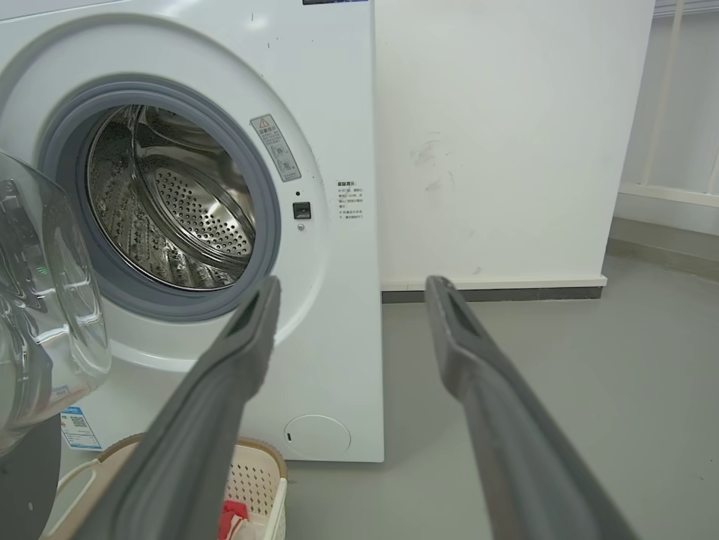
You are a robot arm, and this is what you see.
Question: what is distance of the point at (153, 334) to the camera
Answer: It's roughly 0.569 meters from the lens.

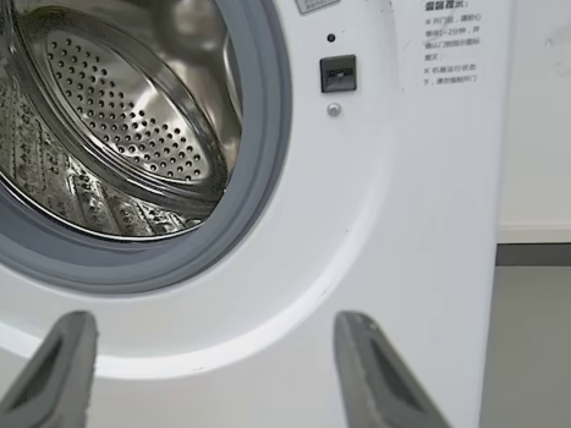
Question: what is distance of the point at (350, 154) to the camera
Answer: It's roughly 0.425 meters from the lens.

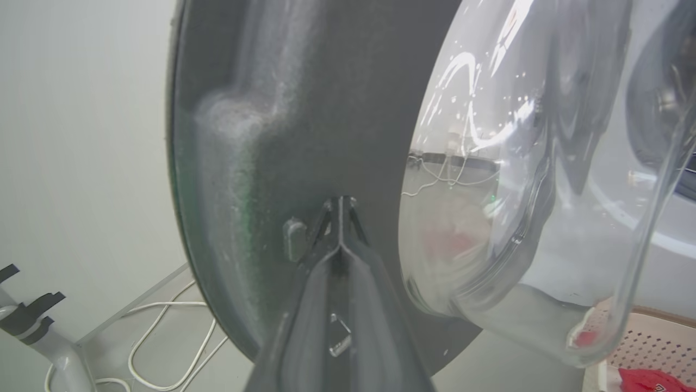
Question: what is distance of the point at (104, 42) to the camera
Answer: It's roughly 0.615 meters from the lens.

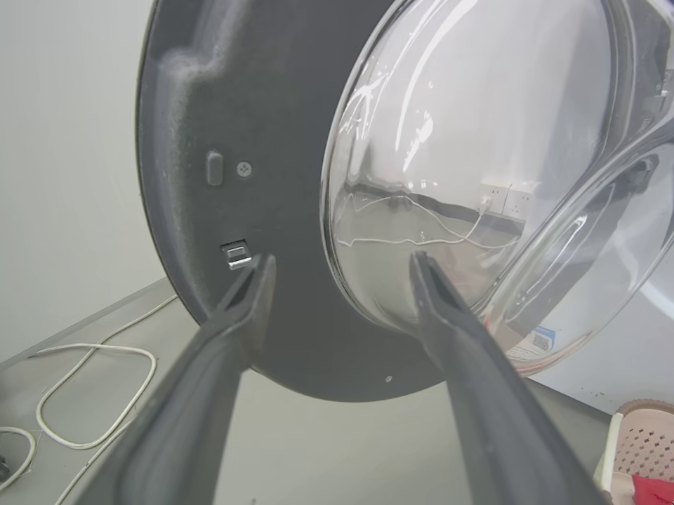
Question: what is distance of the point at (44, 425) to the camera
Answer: It's roughly 0.746 meters from the lens.

